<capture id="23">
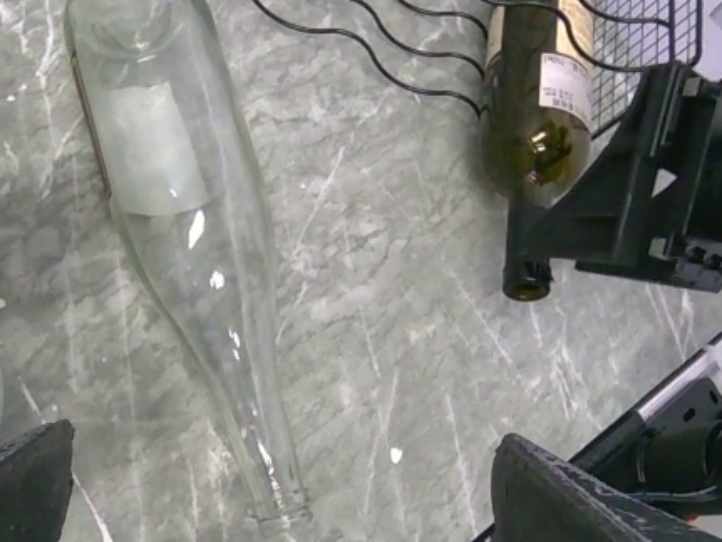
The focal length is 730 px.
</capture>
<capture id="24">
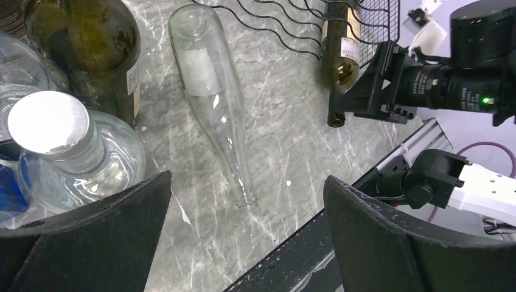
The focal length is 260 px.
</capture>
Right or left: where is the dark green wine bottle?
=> right
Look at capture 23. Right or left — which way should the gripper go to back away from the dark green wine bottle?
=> left
